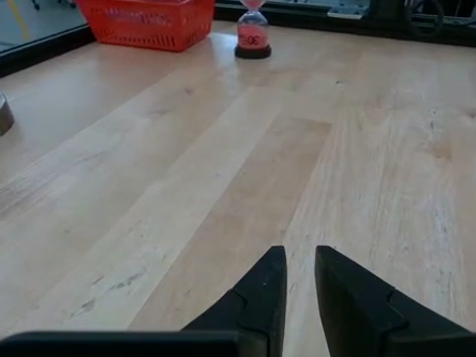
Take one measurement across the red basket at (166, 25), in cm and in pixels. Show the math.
Real span ≈ 15.2 cm
Opposite edges: (90, 25), (210, 25)
Span in the image = 210 - 90 = 120 px
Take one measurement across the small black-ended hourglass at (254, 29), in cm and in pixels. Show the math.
Real span ≈ 3.5 cm
Opposite edges: (237, 29), (267, 29)
Span in the image = 267 - 237 = 30 px
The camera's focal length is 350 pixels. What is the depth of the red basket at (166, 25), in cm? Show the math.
Depth = focal length * real span / span in the image = 350 * 15.2 / 120 = 44.3 cm
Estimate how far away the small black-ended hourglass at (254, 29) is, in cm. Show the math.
Depth = focal length * real span / span in the image = 350 * 3.5 / 30 = 40.8 cm
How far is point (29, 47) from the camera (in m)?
0.386
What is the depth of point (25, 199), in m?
0.212
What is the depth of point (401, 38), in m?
0.481
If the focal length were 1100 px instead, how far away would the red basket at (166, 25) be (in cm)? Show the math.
Depth = focal length * real span / span in the image = 1100 * 15.2 / 120 = 139.3 cm
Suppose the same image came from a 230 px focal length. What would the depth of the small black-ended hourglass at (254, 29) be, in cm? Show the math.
Depth = focal length * real span / span in the image = 230 * 3.5 / 30 = 26.8 cm
